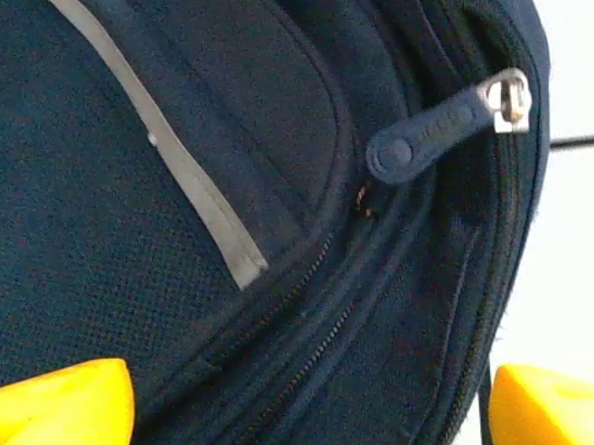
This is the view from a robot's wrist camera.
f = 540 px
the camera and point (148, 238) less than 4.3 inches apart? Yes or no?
No

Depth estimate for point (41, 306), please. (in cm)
15.4 centimeters

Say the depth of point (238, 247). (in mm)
141 millimeters

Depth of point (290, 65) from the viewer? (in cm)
15.7 centimeters

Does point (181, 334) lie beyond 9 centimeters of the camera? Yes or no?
Yes

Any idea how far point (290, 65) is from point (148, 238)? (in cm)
6.5 centimeters

